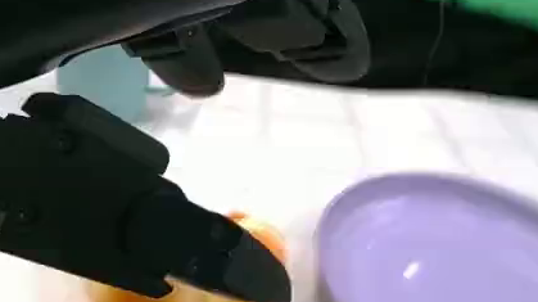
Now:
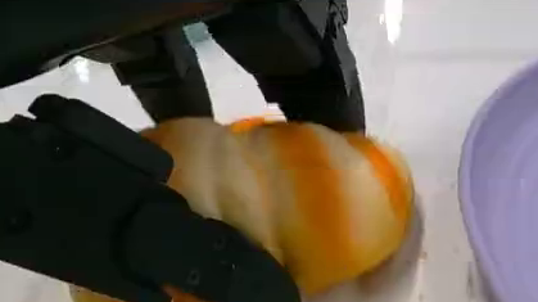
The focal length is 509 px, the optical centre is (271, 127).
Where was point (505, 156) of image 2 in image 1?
[335, 236]
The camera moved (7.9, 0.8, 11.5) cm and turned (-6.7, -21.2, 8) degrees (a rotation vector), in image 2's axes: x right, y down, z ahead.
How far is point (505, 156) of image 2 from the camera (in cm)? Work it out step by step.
Match in image 1: (335, 236)
Lens distortion: small
Without the rotation = (335, 236) rotated by (6.7, 21.2, -8) degrees = (555, 159)
Shift in x = 555 - 505 = 50 px
Pixels from centre = 555 - 271 = 284 px
Depth = (focal length × move right - pixels from centre × move ahead) / shift = (509 × 7.9 - 284 × 11.5) / 50 = (4021.1 - 3266) / 50 = 755.1 / 50 = 15.1 cm
